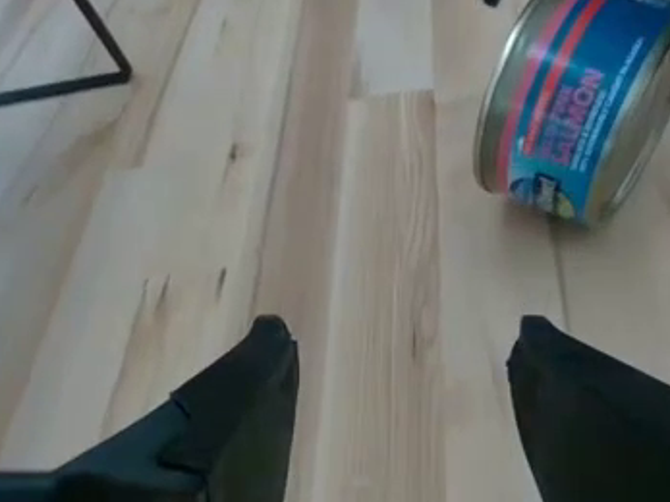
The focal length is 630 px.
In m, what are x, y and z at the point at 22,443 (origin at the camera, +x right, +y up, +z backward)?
(-0.122, -0.075, -0.246)

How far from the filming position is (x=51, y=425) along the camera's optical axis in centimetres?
24.8

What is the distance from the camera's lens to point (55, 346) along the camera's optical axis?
0.271 metres

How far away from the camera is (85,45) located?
41.9 centimetres

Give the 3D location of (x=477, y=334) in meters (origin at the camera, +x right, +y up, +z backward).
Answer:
(0.052, -0.030, -0.225)

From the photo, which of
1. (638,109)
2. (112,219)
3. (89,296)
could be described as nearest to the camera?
(638,109)

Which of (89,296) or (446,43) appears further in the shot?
(446,43)

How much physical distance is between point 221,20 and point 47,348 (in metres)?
0.231

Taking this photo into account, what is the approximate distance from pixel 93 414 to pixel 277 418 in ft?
0.607

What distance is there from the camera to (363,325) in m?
0.239

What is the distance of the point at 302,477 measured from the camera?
0.211 meters

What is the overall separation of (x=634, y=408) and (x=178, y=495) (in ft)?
0.165

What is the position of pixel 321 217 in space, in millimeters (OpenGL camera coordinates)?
(-6, 15, -276)

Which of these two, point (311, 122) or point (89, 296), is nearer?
point (89, 296)

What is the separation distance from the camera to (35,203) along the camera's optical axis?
1.092ft

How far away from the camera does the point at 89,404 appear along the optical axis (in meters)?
0.249

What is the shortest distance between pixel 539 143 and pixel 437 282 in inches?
2.71

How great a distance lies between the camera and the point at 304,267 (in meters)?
0.263

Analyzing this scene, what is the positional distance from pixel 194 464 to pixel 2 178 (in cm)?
34.6

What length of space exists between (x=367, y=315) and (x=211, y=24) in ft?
0.810

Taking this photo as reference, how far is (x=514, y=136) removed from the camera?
202mm

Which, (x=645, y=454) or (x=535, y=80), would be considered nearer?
(x=645, y=454)

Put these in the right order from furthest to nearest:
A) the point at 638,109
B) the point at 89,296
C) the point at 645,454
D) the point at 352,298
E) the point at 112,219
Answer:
the point at 112,219
the point at 89,296
the point at 352,298
the point at 638,109
the point at 645,454
